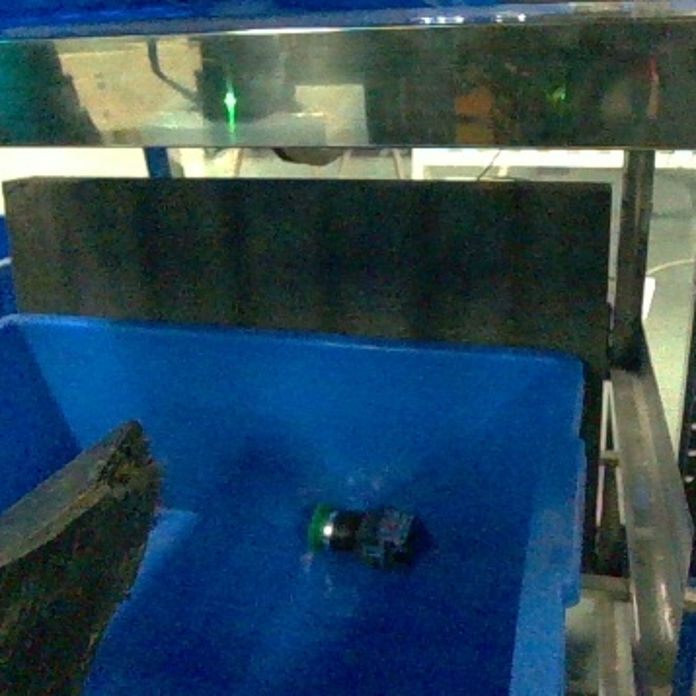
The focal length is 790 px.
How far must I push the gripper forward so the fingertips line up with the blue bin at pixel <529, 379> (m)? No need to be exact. 0.36 m ahead.
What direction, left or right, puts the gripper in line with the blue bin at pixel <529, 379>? That's right.
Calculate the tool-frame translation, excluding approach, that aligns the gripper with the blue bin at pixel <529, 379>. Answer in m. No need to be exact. Go 0.07 m right and 0.26 m down.
